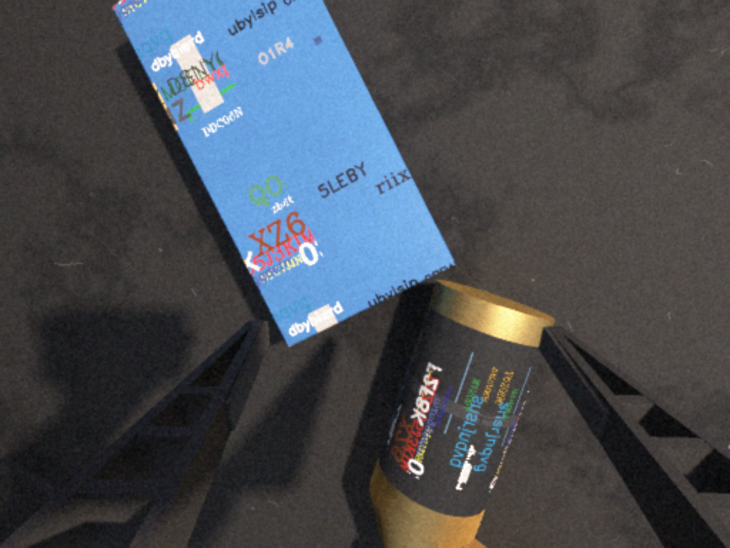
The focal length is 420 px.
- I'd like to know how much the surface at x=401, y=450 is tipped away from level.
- about 49°
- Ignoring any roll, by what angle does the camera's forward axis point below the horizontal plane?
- about 82°
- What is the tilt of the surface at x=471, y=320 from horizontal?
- about 24°
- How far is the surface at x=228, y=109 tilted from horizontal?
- about 0°
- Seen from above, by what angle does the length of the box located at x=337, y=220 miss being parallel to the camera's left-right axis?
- about 63°
